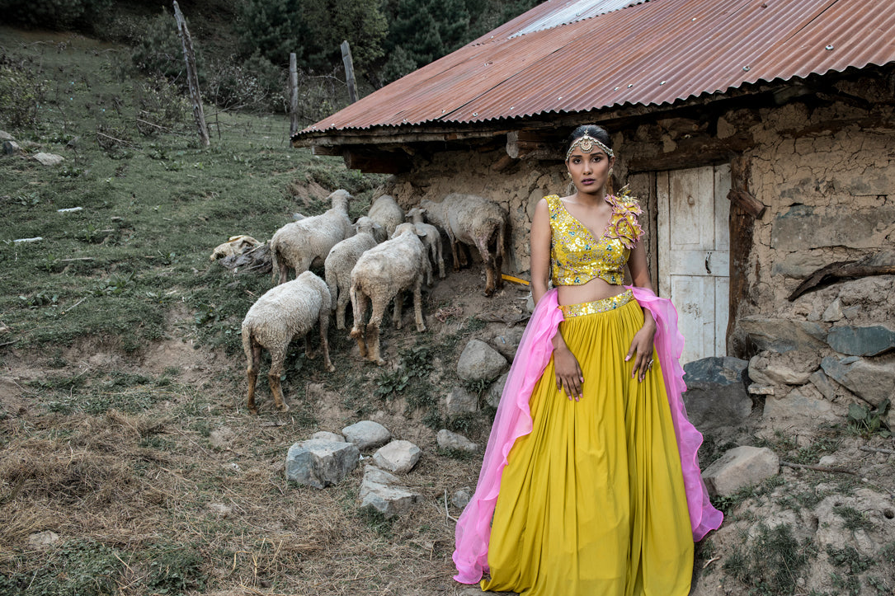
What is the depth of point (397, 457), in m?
4.805
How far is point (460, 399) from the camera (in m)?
5.375
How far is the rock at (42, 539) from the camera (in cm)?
336.3
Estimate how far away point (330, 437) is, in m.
4.926
